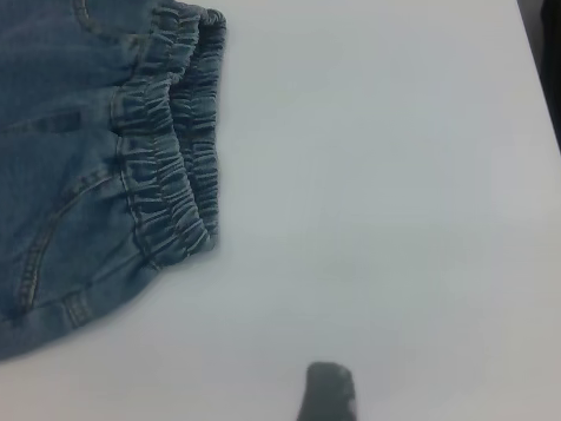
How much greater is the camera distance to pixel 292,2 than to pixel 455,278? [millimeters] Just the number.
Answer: 141
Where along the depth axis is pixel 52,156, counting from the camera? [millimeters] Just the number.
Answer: 510
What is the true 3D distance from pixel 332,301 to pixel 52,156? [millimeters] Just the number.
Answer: 225
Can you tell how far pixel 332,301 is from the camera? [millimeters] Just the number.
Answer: 458
